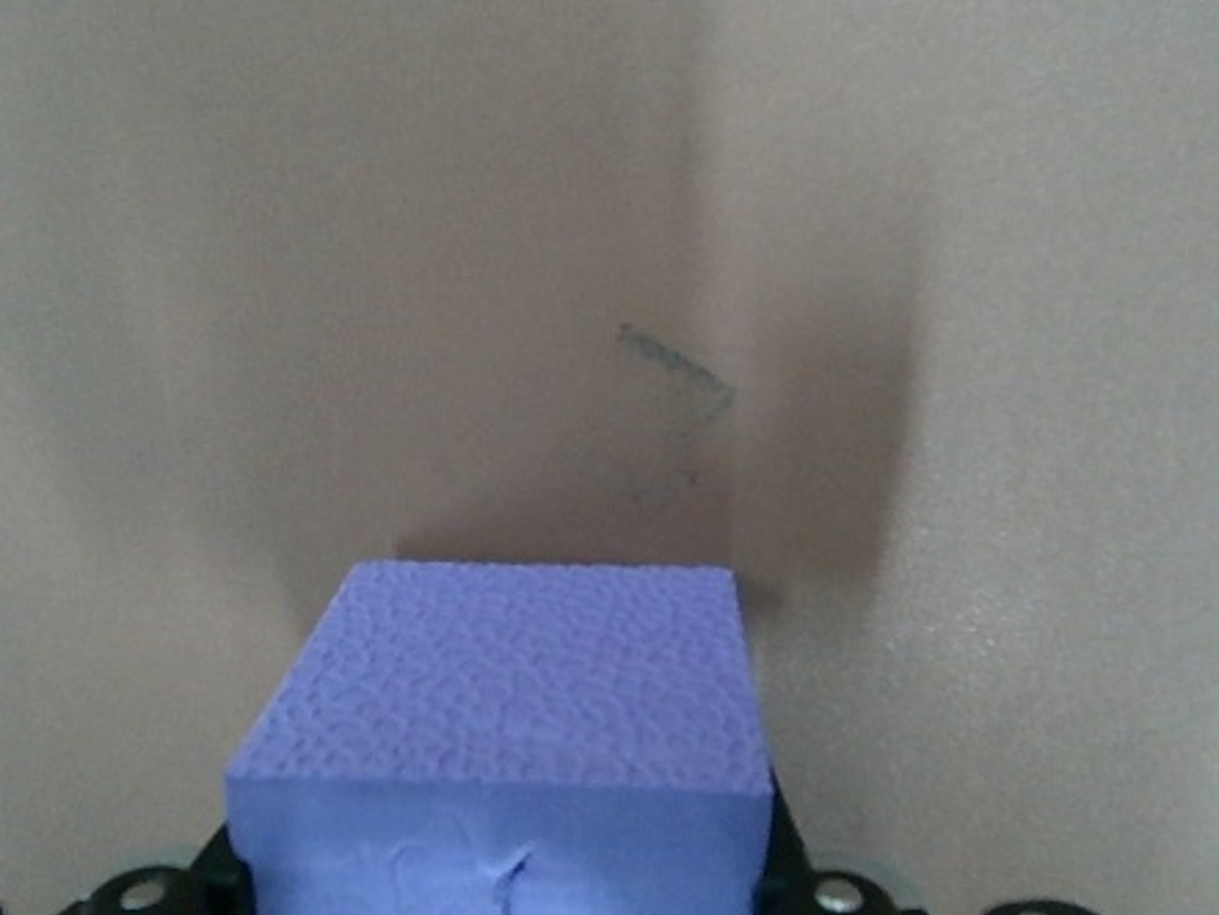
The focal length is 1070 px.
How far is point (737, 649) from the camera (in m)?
0.140
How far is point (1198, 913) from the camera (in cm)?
17.5
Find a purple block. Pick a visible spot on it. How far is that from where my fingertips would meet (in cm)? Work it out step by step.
Where the fingertips would meet: at (523, 834), depth ~ 16.4 cm
Purple block: at (500, 789), depth ~ 11.2 cm
Ahead = object depth - fingertip depth = 11.2 - 16.4 = -5.2 cm
Right of the fingertips ~ 0.1 cm
Down from the fingertips ~ -2.5 cm
Total distance = sqrt(ahead**2 + right**2 + down**2) = sqrt((-5.2)**2 + 0.1**2 + (-2.5)**2) = 5.8 cm
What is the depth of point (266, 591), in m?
0.183
